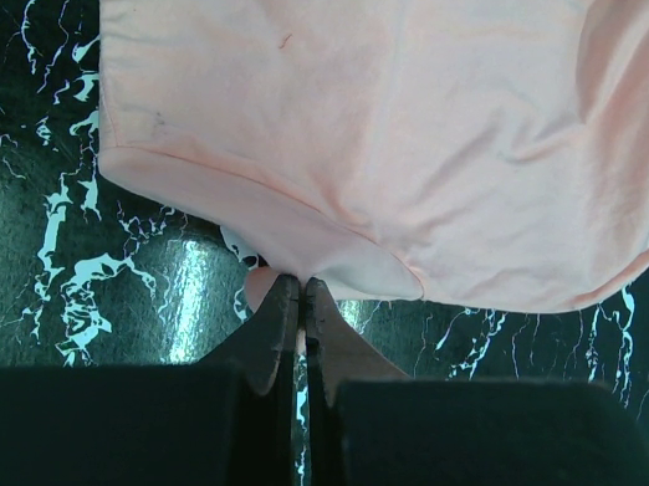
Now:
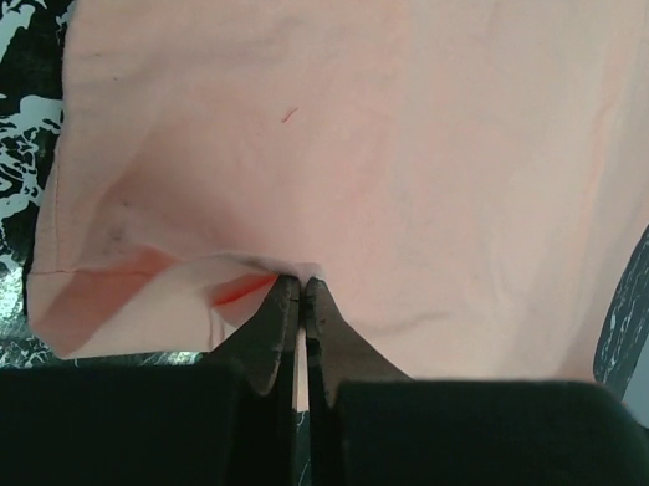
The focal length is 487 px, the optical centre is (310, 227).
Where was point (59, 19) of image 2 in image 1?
[82, 206]
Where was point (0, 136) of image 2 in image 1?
[68, 293]
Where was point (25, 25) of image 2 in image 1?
[63, 219]
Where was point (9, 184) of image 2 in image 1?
[82, 322]
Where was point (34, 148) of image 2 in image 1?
[91, 294]
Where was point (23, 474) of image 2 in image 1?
on the gripper
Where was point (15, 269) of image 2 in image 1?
hidden
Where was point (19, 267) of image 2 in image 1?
hidden
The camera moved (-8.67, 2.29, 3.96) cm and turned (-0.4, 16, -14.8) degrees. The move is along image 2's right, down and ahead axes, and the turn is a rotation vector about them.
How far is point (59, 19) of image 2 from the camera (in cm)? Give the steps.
Same point in image 1: (82, 206)
Lens distortion: small
With the camera's turn undone = (82, 206) rotated by (0.4, -16, 14.8) degrees = (-96, 109)
Shift in x = -96 − 59 = -155 px
Pixels from centre = -96 − 310 = -406 px
Depth = (focal length × move right − pixels from centre × move ahead) ÷ shift = (487 × (-8.67) − (-406) × 3.96) ÷ (-155) = (-4222.29 − (-1607.76)) ÷ (-155) = -2614.53 ÷ (-155) = 16.9 cm
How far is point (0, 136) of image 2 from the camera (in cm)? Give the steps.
Same point in image 1: (68, 293)
Lens distortion: small
With the camera's turn undone = (68, 293) rotated by (0.4, -16, 14.8) degrees = (-145, 206)
Shift in x = -145 − 0 = -145 px
Pixels from centre = -145 − 310 = -455 px
Depth = (focal length × move right − pixels from centre × move ahead) ÷ shift = (487 × (-8.67) − (-455) × 3.96) ÷ (-145) = (-4222.29 − (-1801.8)) ÷ (-145) = -2420.49 ÷ (-145) = 16.7 cm
